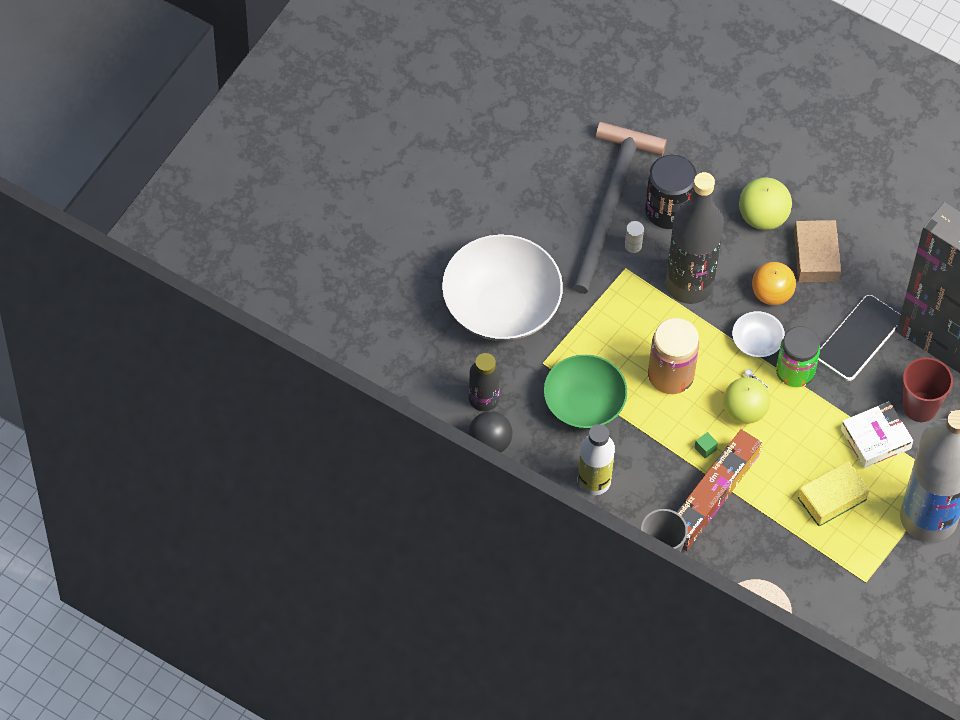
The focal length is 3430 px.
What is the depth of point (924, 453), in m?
4.948
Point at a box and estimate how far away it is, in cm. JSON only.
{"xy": [876, 434], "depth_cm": 519.6}
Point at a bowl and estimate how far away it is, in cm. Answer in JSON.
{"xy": [502, 287], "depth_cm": 533.9}
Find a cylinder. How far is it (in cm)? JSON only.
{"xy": [634, 237], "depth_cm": 533.6}
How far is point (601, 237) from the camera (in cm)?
536.3
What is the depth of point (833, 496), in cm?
513.4
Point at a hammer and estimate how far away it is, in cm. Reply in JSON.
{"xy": [612, 193], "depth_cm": 540.0}
